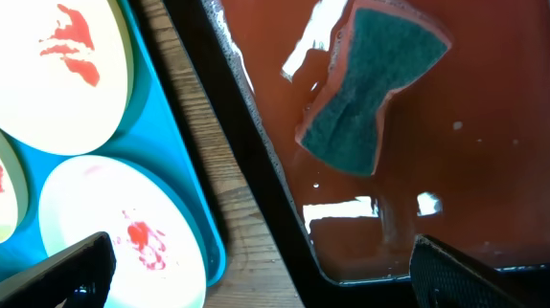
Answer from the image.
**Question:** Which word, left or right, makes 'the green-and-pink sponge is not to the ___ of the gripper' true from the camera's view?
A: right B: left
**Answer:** B

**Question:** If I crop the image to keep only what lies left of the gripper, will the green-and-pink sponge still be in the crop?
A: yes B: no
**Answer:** B

